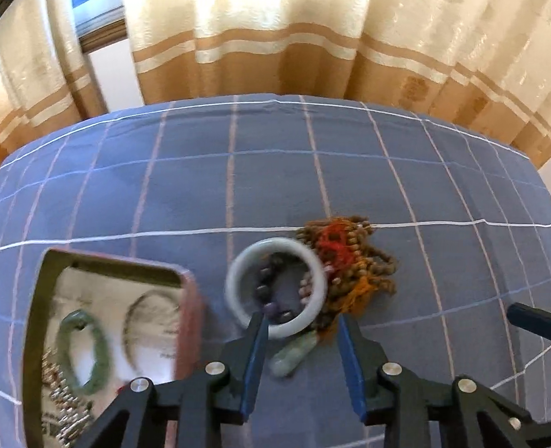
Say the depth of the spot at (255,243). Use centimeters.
19.3 cm
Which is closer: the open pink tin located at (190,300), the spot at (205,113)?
the open pink tin located at (190,300)
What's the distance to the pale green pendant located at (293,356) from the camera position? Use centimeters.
16.1 cm
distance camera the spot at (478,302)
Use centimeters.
18.7 cm
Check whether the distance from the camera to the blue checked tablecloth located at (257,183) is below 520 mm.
yep
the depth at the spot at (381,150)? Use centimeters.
28.0 cm
